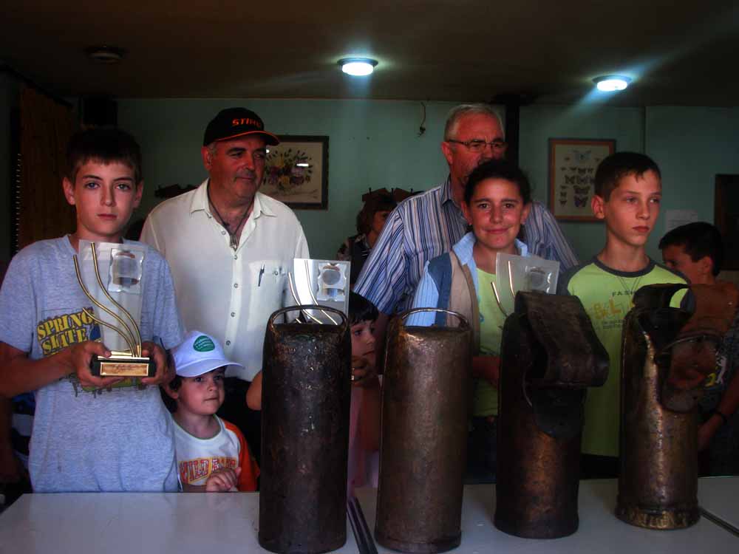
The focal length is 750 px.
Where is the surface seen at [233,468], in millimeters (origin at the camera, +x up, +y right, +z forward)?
(-558, -397, 2191)

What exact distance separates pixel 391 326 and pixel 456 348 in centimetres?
12

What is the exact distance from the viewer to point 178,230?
2.66 meters

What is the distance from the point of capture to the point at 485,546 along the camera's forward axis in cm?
124

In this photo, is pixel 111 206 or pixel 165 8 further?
pixel 165 8

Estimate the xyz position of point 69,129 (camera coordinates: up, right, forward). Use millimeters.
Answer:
(1193, -2426, 6098)

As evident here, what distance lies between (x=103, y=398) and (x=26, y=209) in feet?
13.3

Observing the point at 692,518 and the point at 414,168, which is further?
the point at 414,168

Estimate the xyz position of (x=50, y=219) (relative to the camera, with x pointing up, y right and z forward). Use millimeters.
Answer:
(431, -2371, 5602)

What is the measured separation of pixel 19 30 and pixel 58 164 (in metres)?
1.57

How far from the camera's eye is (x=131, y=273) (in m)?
1.52

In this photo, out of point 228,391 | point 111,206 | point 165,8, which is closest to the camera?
point 111,206

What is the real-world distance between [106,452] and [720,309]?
4.38 feet

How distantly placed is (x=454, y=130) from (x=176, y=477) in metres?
1.36

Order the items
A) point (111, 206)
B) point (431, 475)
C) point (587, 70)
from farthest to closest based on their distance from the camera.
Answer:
1. point (587, 70)
2. point (111, 206)
3. point (431, 475)

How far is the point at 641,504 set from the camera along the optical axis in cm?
133

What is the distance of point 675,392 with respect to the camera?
4.22ft

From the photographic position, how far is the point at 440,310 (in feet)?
3.85

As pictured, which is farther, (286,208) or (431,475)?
(286,208)

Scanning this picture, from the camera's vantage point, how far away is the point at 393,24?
422 cm

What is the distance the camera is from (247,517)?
53.3 inches

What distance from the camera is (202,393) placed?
7.20 feet

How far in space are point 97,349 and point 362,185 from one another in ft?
16.4
